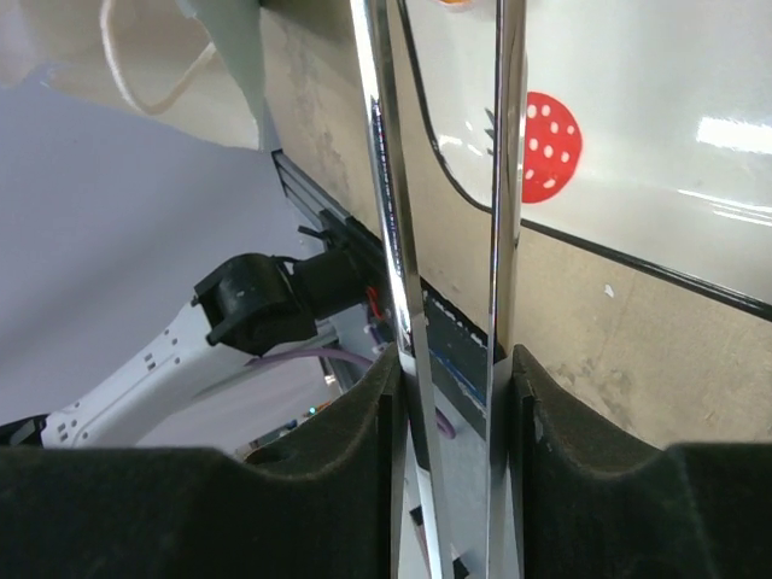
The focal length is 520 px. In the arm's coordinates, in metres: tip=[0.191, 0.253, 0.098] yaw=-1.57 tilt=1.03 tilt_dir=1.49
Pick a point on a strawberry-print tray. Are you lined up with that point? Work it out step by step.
Strawberry-print tray: at (743, 144)
Going straight down, the gripper lands at: (665, 252)
Error right in the picture: about 0.010 m
Error up in the picture: about 0.046 m
Picture right, in the arm's axes = (cos(yaw), sin(yaw)) = (cos(-1.57), sin(-1.57)) = (0.001, -1.000)
Picture up, in the arm's axes = (-sin(yaw), cos(yaw)) = (1.000, 0.001)
Move = error right * picture right + error up * picture up = 0.010 * (0.001, -1.000) + 0.046 * (1.000, 0.001) = (0.046, -0.010) m
Target = tip + move = (0.191, 0.253) + (0.046, -0.010) = (0.237, 0.243) m
Length of the move = sqrt(0.046^2 + (-0.010)^2) = 0.047 m
Lined up (within 0.02 m)? 0.047 >= 0.02, so no
